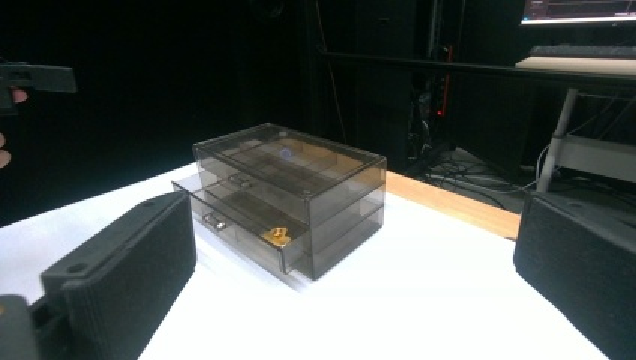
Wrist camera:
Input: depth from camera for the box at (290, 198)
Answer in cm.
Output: About 32.7 centimetres.
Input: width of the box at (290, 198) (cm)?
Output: About 25.5 centimetres.
